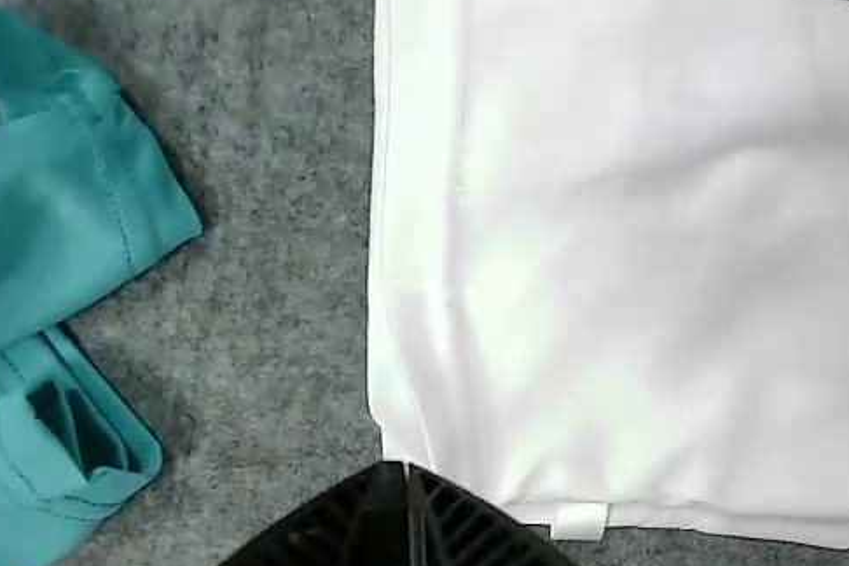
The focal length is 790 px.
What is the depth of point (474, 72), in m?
0.20
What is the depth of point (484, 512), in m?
0.12
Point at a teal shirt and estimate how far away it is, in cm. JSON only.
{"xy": [2, 294], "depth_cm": 19.2}
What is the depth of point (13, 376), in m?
0.21
